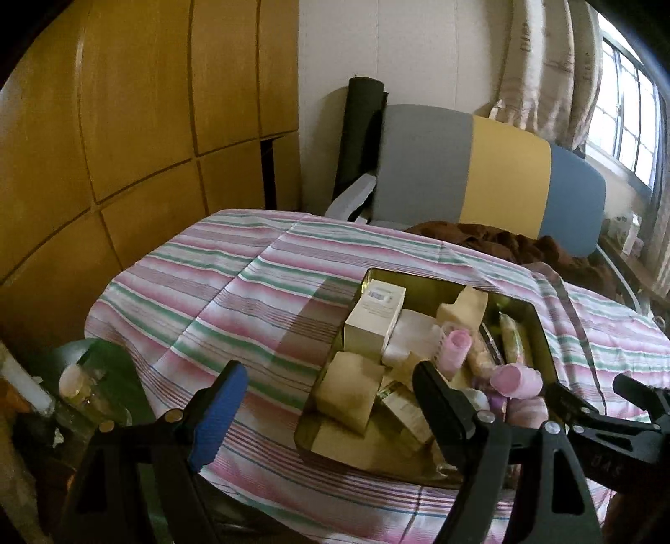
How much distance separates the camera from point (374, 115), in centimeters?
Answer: 95.6
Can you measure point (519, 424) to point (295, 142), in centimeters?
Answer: 149.8
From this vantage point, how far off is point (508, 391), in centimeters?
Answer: 20.2
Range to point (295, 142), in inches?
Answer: 49.4
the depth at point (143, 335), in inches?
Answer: 12.8
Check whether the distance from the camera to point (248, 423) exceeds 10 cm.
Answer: Yes
